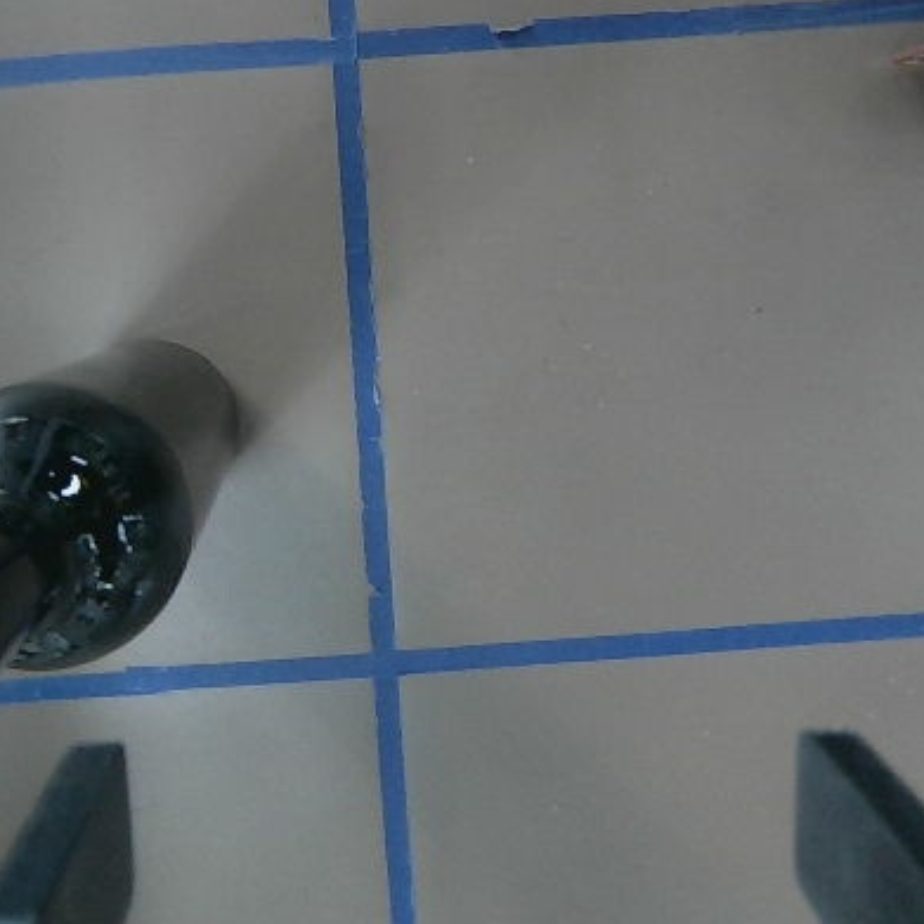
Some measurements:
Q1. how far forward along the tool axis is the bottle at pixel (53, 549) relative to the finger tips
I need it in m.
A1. 0.079 metres

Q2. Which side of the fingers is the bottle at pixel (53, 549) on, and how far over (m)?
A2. 0.082 metres left

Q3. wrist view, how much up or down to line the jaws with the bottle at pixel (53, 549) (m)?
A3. 0.010 metres up

